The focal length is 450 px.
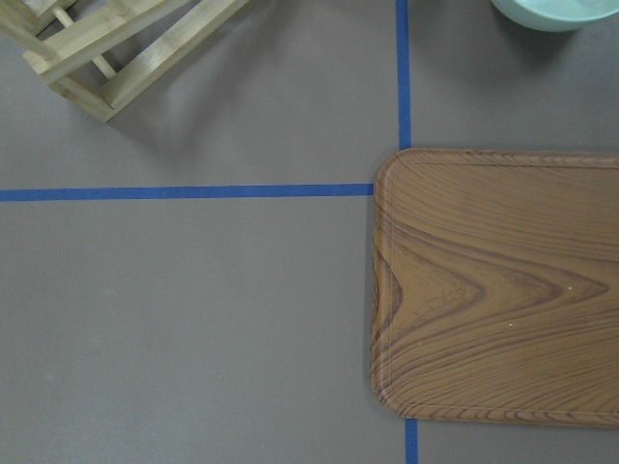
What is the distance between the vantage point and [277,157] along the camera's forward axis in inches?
14.85

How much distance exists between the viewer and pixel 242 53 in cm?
38.2

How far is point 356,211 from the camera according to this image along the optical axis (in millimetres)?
371

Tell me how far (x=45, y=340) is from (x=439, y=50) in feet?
1.346

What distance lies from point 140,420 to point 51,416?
0.076m

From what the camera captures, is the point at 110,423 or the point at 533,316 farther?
the point at 110,423

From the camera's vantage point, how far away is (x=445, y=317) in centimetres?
35.3

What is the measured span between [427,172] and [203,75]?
0.204 m

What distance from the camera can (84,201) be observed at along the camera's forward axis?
38.1cm

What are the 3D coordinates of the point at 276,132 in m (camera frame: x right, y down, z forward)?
(-0.028, -0.086, 0.378)

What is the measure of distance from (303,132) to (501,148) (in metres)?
0.164

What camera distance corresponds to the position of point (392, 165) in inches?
14.25

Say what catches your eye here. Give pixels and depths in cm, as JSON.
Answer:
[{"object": "wooden rack", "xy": [93, 48], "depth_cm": 29.9}]

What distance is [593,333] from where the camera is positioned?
0.347 m

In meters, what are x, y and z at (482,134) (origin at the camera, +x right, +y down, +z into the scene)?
(0.142, -0.083, 0.372)

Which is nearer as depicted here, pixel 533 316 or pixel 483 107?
pixel 533 316

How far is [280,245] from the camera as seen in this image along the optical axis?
1.223 feet
